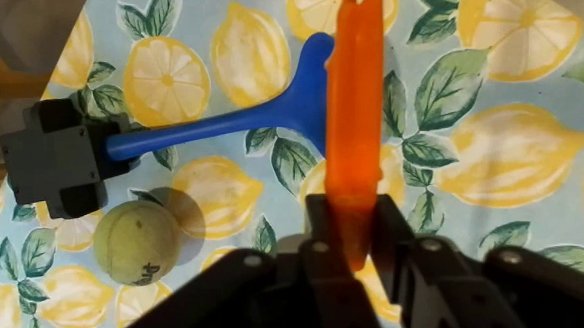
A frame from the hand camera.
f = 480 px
Q1. Compute the depth of the tennis ball at <137, 243> in camera coordinates.
A1. It's 34.0 cm away.

Q2. If I'm looking through this camera, how far away is the blue ladle at <301, 103>?
A2. 34.1 cm or so.

Q3. By what amount is the spot at <164, 159> deeper than the spot at <419, 157>?
A3. That's about 5.5 cm.

Q4. how far away is the black block at <53, 163> from the camera in this shot
A4. Maybe 36.8 cm.

Q5. What distance is the spot at <525, 256> from the camera at?
A5. 12.3 cm, roughly.

Q6. Give me the depth of the spot at <258, 174>.
A6. Around 37.1 cm.

